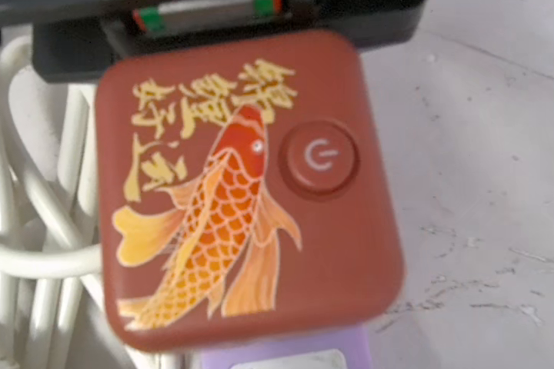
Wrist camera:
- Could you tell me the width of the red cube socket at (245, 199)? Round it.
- I'd put it at 5 cm.
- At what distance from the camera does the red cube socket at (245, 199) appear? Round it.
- Roughly 9 cm.
